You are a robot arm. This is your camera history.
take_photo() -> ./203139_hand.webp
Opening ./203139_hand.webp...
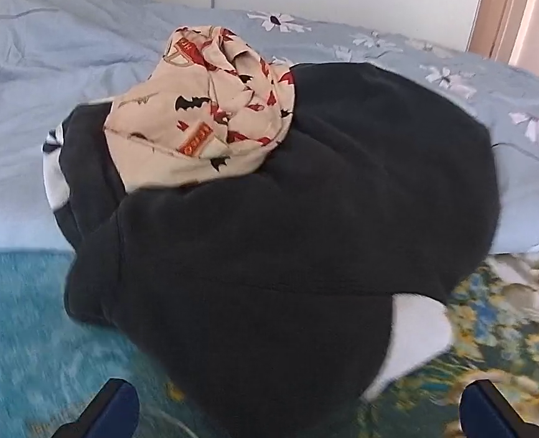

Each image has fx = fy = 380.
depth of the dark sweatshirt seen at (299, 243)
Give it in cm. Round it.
about 27 centimeters
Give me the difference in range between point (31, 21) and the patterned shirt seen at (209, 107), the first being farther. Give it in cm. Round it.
about 21 centimeters
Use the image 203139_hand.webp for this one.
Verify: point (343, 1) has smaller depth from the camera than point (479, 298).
no
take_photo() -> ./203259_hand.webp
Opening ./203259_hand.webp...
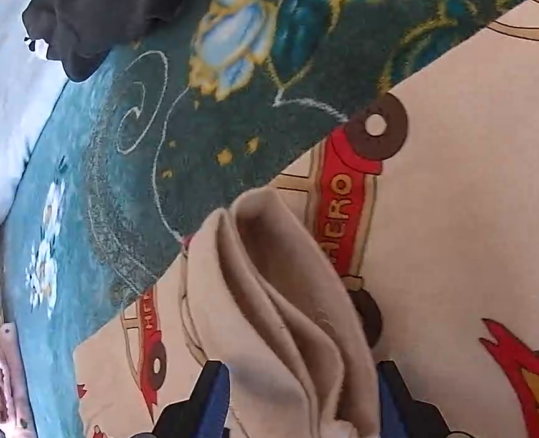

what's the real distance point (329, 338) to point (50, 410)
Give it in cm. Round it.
about 47 centimeters
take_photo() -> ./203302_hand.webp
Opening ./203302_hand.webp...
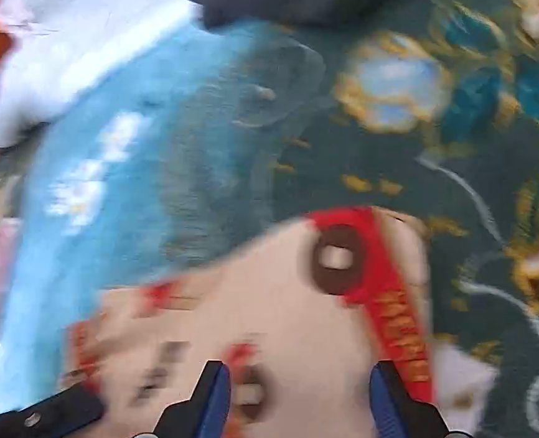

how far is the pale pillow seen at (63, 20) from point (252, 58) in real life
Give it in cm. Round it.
about 50 centimeters
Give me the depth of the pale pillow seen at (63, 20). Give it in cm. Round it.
about 56 centimeters
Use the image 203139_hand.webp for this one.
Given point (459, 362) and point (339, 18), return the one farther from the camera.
point (339, 18)
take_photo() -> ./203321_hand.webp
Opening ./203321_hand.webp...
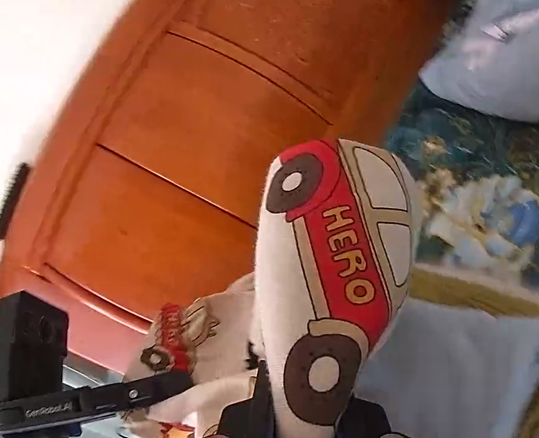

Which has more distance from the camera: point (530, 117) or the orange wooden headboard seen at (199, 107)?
the orange wooden headboard seen at (199, 107)
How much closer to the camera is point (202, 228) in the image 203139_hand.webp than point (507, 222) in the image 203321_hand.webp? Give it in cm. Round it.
15 centimeters
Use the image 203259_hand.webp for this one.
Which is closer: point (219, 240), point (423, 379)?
point (423, 379)
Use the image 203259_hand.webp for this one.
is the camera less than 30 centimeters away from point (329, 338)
yes
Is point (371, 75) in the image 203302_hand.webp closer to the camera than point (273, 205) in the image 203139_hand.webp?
yes
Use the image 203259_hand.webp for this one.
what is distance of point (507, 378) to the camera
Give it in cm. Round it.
about 9 centimeters
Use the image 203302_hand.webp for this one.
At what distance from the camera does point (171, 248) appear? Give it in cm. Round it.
about 26 centimeters
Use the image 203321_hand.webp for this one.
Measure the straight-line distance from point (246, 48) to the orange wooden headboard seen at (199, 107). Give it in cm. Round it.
about 14 centimeters
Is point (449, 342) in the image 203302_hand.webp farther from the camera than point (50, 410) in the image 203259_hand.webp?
no
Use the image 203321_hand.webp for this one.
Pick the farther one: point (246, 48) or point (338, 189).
point (246, 48)
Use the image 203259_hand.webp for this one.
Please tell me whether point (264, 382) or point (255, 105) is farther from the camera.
point (255, 105)
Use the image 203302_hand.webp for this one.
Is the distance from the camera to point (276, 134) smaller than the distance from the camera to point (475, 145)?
no
